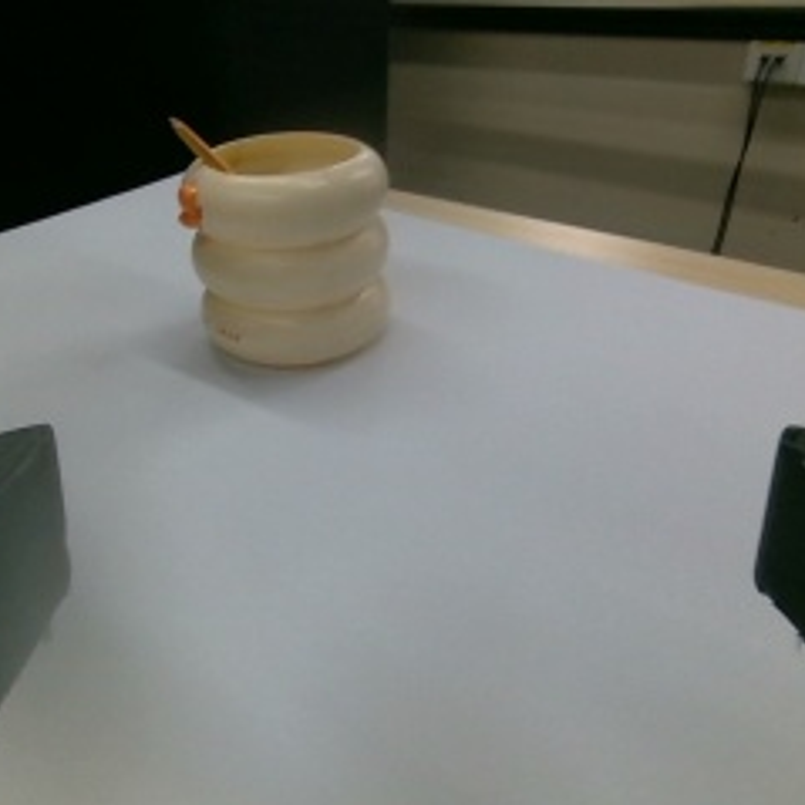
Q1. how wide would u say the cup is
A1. Around 9.5 cm, I'd say.

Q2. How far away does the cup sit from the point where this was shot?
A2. It's roughly 32.8 cm from the lens.

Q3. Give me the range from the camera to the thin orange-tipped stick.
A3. Its depth is about 35.0 cm.

